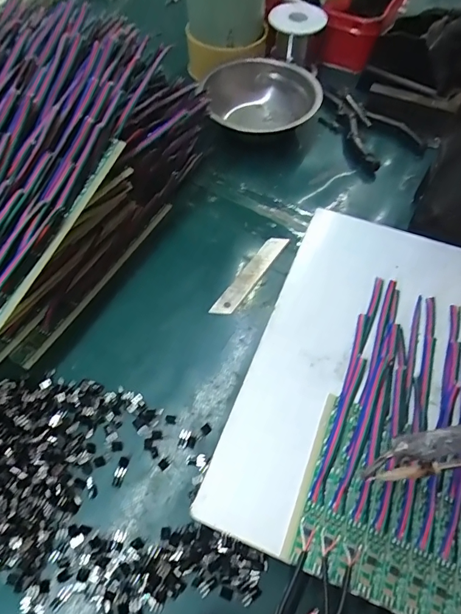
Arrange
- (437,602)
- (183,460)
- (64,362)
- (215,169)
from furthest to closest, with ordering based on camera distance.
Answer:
(215,169), (64,362), (183,460), (437,602)

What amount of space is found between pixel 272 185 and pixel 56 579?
36.4 cm

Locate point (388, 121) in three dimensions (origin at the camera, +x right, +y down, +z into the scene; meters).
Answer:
(0.173, -0.203, 0.451)

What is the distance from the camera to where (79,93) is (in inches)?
11.38

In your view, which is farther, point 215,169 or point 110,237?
point 215,169

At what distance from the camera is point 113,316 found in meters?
0.340

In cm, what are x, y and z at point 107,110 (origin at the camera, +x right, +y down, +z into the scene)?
(-8.5, -13.6, 28.6)

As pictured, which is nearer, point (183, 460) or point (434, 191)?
point (183, 460)

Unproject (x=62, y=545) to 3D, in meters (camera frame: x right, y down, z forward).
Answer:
(-0.103, 0.145, 0.252)

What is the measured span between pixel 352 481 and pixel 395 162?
34.2 centimetres

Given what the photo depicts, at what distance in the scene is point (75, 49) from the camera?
304 millimetres

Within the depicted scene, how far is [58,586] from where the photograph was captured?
241 millimetres

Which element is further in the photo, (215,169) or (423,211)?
(215,169)

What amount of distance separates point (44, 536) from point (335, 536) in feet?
0.572

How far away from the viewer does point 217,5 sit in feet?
1.409

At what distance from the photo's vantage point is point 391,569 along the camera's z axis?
219 mm

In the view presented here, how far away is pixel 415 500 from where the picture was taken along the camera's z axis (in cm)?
23.7

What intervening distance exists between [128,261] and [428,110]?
1.169ft

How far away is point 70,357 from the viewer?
1.040ft

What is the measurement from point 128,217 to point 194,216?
0.206 feet

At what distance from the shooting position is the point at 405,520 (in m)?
0.232

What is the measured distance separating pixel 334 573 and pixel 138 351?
196mm

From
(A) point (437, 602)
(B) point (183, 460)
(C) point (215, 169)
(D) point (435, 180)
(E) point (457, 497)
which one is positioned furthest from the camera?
(C) point (215, 169)
